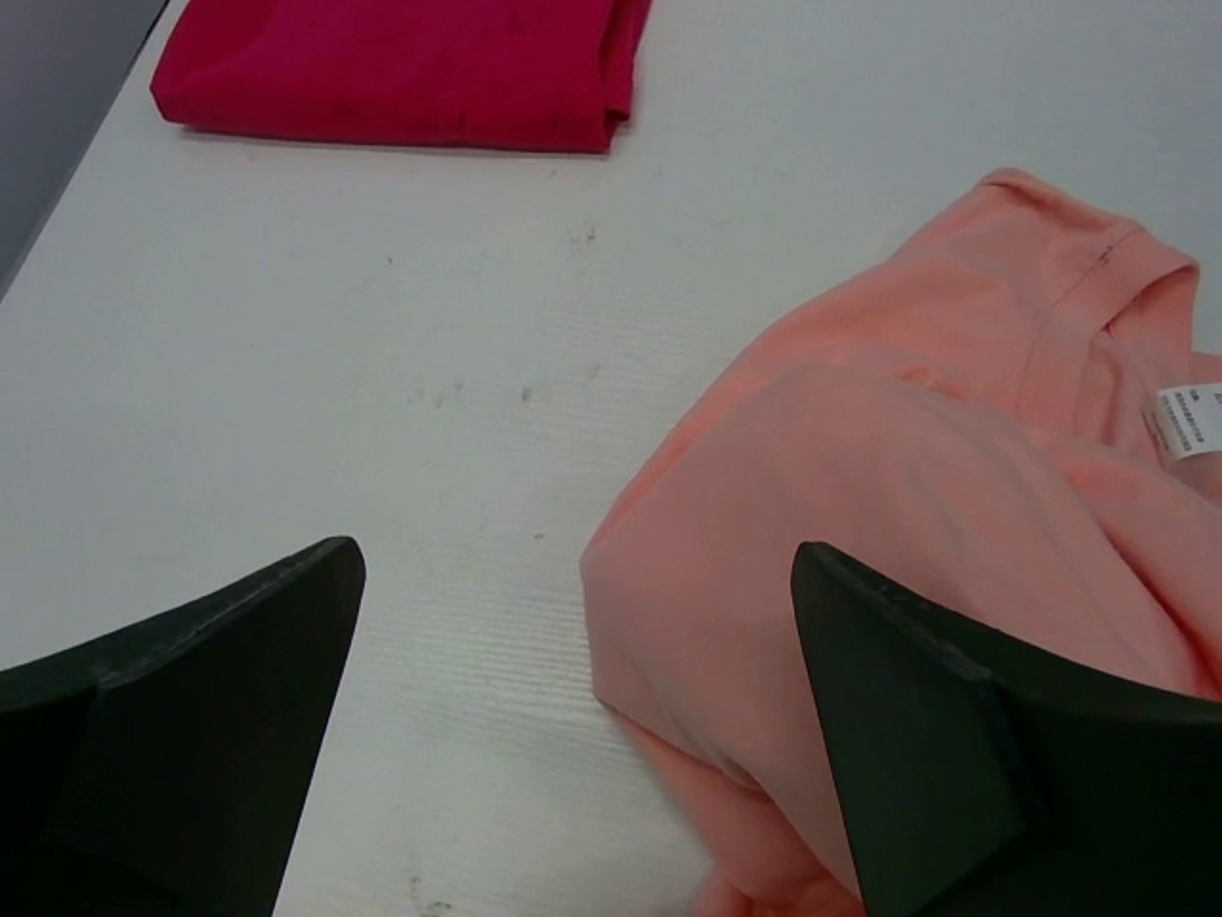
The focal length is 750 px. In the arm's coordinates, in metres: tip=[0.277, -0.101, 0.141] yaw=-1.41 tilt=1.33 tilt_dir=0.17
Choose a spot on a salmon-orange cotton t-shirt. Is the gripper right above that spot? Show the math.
Salmon-orange cotton t-shirt: pixel (940, 421)
Where the gripper would land: (599, 635)
Error right in the picture ≈ 0.089 m
Error up in the picture ≈ 0.043 m
Picture right, in the arm's axes = (cos(yaw), sin(yaw)) = (cos(-1.41), sin(-1.41)) = (0.160, -0.987)
Picture up, in the arm's axes = (-sin(yaw), cos(yaw)) = (0.987, 0.160)
Move = error right · picture right + error up · picture up = 0.089 · (0.160, -0.987) + 0.043 · (0.987, 0.160) = (0.057, -0.081) m
New position = tip + move = (0.277, -0.101) + (0.057, -0.081) = (0.334, -0.182) m
Distance to move = √(0.057² + (-0.081)²) = 0.099 m
Lined up (within 0.02 m)? 0.099 ≥ 0.02, so no
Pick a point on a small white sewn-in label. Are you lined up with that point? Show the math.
Small white sewn-in label: pixel (1190, 409)
Where the gripper would land: (599, 635)
Error right in the picture ≈ 0.189 m
Error up in the picture ≈ 0.072 m
Picture right, in the arm's axes = (cos(yaw), sin(yaw)) = (cos(-1.41), sin(-1.41)) = (0.160, -0.987)
Picture up, in the arm's axes = (-sin(yaw), cos(yaw)) = (0.987, 0.160)
Move = error right · picture right + error up · picture up = 0.189 · (0.160, -0.987) + 0.072 · (0.987, 0.160) = (0.101, -0.175) m
New position = tip + move = (0.277, -0.101) + (0.101, -0.175) = (0.378, -0.276) m
Distance to move = √(0.101² + (-0.175)²) = 0.202 m
Lined up (within 0.02 m)? 0.202 ≥ 0.02, so no
